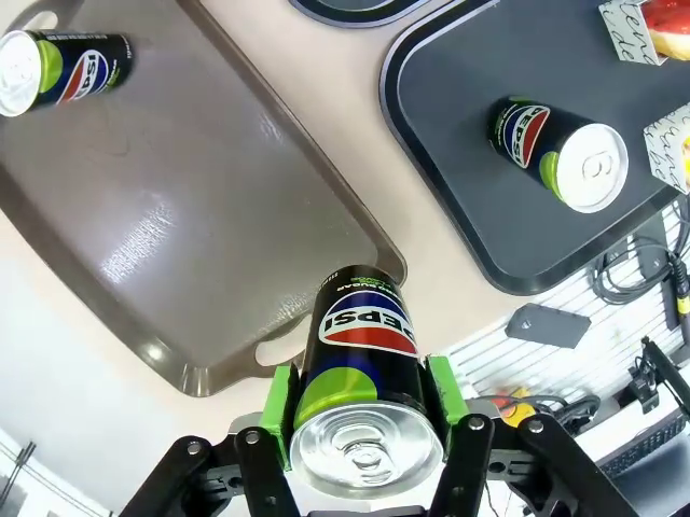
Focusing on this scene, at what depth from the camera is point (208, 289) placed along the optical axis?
352 mm

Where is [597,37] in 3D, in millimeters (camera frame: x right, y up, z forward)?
(208, 186, 233)

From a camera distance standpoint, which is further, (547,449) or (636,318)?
(636,318)

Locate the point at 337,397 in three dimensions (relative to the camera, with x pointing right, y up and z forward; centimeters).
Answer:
(-0.2, -3.8, 10.7)

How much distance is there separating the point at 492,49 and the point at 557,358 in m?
0.55

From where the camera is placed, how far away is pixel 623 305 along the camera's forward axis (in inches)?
21.82

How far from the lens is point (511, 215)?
1.035ft

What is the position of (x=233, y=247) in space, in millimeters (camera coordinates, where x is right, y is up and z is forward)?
(-96, 14, 329)

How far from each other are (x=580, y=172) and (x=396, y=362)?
14.7 cm

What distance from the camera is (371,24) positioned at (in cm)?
23.7

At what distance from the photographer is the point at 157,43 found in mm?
241

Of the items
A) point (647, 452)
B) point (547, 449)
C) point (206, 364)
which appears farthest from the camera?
point (647, 452)

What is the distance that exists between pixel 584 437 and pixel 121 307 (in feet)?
2.86

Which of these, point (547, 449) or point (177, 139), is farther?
point (177, 139)

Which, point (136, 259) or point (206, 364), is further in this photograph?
point (206, 364)

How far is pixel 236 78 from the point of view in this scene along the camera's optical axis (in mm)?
259

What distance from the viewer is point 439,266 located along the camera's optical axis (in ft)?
1.12

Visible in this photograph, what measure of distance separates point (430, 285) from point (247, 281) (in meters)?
0.17

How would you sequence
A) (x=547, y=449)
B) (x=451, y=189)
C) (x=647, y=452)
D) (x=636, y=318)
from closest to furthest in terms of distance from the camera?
(x=547, y=449) → (x=451, y=189) → (x=636, y=318) → (x=647, y=452)

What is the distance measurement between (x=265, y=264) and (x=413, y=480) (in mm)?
253

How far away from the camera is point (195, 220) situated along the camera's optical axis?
1.038 ft

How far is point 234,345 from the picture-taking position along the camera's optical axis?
38.7cm

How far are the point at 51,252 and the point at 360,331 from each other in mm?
351
